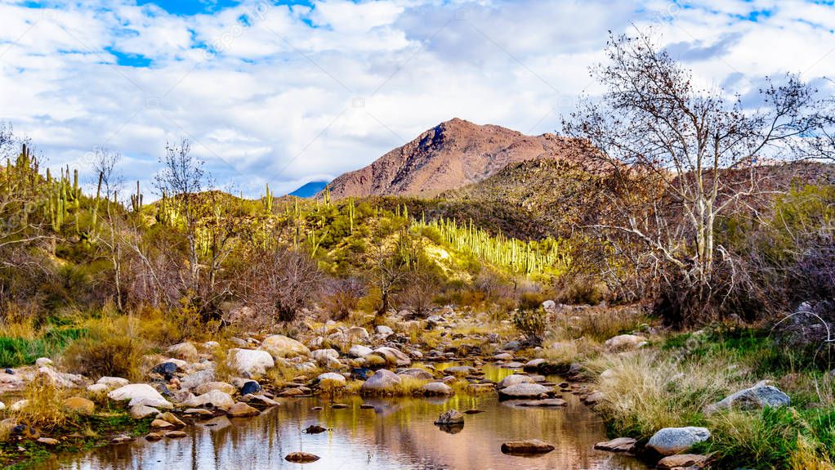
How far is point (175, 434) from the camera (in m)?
8.609
